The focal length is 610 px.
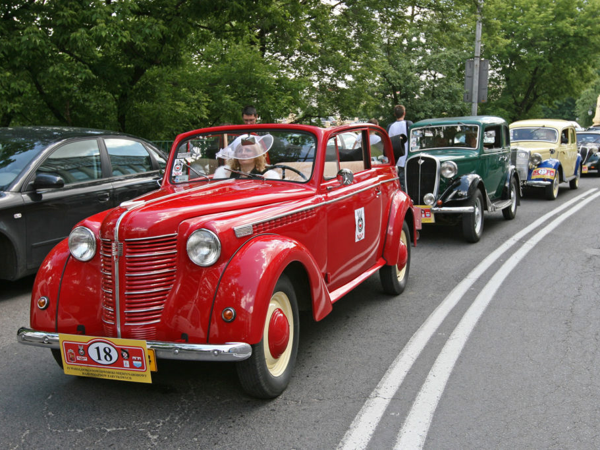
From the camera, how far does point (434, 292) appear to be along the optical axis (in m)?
6.38

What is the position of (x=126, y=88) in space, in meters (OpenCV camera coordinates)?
(-3.13, -2.46, 11.11)

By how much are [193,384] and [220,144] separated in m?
1.96

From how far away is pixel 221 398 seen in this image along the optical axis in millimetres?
3824

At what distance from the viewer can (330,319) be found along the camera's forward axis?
551 cm

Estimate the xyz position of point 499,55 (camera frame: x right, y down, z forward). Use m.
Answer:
(10.99, -9.35, 33.45)

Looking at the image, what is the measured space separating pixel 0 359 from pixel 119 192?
2931 millimetres

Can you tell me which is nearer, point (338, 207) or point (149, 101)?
point (338, 207)

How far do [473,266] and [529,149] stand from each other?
757cm

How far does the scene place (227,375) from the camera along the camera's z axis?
419 cm

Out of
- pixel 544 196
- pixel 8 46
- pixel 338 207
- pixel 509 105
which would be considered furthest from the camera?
pixel 509 105

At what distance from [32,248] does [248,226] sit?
136 inches

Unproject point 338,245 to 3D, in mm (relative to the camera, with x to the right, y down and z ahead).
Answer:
(305, 163, 4862)

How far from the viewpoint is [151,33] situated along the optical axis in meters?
10.2

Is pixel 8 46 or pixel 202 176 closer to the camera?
pixel 202 176

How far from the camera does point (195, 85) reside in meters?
14.4

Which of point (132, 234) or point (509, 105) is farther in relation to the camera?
point (509, 105)

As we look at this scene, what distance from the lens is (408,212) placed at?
21.6 ft

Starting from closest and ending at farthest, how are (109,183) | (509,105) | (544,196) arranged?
(109,183), (544,196), (509,105)

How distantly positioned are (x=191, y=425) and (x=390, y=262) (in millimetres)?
2978

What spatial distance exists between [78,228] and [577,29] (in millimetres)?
33335

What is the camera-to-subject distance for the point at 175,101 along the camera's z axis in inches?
508

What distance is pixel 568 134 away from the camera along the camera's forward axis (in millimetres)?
15304
